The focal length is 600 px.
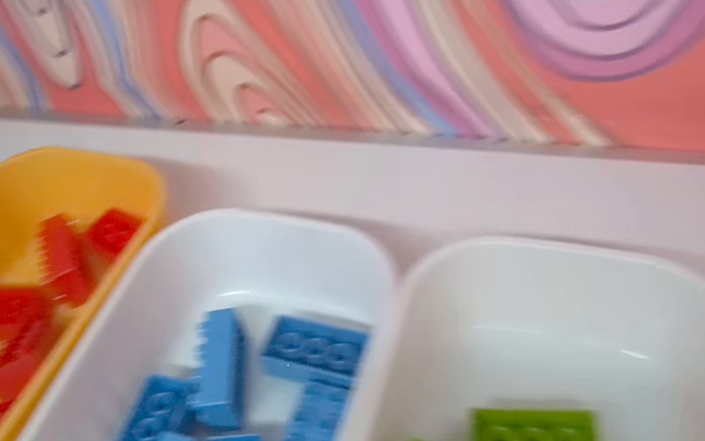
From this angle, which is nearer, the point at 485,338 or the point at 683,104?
the point at 485,338

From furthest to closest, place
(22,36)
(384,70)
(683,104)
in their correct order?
(22,36) → (384,70) → (683,104)

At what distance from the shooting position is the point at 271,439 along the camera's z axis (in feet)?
1.099

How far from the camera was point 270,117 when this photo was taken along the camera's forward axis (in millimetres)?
578

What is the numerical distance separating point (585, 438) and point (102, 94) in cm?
54.1

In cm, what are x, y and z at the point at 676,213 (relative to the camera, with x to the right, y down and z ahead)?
(21.9, -0.2, 41.5)

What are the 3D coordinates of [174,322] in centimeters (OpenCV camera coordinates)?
(-11.7, 6.4, 38.3)

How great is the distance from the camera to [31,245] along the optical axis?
18.75 inches

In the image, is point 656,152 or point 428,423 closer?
point 428,423

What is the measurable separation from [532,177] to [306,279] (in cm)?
19.0

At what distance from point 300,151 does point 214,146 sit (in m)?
0.082

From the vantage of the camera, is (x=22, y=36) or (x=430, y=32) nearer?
(x=430, y=32)

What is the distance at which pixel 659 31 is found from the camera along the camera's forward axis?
0.434 m

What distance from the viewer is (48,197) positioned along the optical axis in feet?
1.565

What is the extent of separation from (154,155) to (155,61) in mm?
87

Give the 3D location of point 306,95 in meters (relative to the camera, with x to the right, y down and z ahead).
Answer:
(-0.042, -0.099, 0.551)

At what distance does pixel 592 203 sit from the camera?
433mm

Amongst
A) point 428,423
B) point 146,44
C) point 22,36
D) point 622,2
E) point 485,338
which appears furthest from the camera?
point 22,36

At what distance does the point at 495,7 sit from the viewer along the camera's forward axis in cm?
45.8

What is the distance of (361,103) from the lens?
1.772 feet

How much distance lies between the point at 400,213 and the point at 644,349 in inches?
7.47

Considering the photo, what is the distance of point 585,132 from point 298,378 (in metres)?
0.301

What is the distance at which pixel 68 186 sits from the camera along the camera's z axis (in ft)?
1.552
